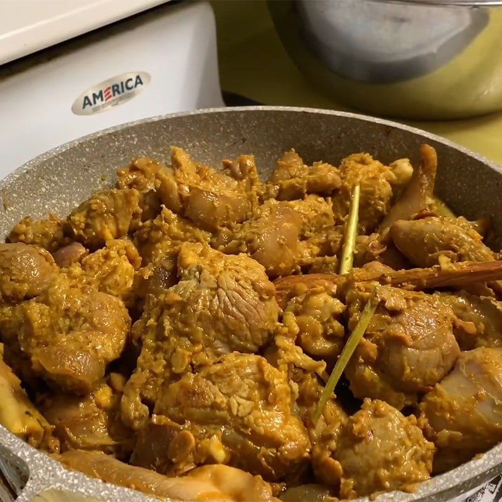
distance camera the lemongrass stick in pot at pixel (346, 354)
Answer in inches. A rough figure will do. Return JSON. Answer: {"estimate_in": 19}
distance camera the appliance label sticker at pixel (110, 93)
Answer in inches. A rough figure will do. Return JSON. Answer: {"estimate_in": 26}
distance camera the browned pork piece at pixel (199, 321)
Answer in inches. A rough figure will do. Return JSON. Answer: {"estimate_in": 20}
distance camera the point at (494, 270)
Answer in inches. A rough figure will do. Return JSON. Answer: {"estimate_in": 20}
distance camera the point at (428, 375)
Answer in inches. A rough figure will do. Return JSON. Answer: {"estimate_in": 19}
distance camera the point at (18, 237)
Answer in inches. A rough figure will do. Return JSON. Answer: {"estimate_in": 24}
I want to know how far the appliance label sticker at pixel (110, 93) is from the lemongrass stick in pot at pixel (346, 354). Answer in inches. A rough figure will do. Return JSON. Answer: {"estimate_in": 11}
